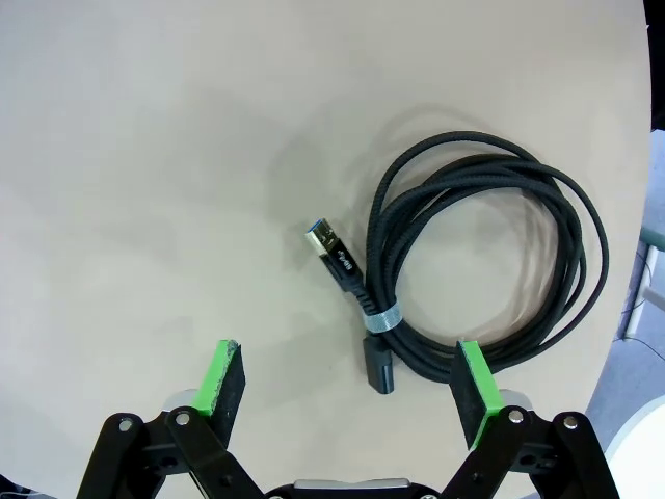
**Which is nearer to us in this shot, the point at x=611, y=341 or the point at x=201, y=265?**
The point at x=201, y=265.

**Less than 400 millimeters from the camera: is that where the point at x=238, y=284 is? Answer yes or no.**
Yes.

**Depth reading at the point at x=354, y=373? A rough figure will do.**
204 millimeters.

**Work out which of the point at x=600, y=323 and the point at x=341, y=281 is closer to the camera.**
The point at x=341, y=281.

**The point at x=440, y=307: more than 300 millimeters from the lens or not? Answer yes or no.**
No.

